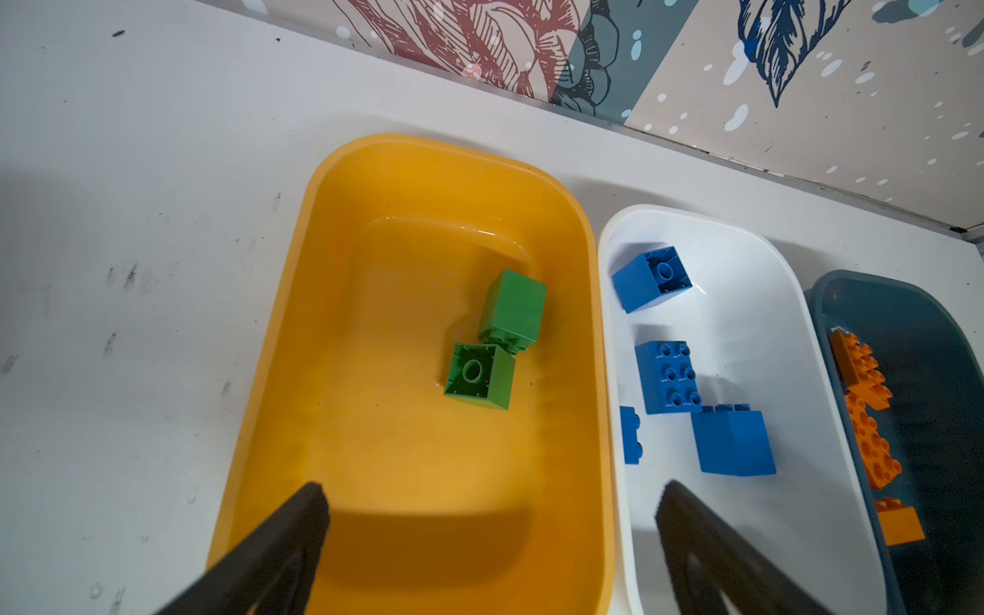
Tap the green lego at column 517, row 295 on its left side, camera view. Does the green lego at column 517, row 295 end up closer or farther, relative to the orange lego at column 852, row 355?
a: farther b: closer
b
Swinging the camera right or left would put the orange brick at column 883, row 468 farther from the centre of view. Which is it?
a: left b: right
a
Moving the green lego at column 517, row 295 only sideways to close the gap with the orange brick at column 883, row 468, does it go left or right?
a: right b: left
a
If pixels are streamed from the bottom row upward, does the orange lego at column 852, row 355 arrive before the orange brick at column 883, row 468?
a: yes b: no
b
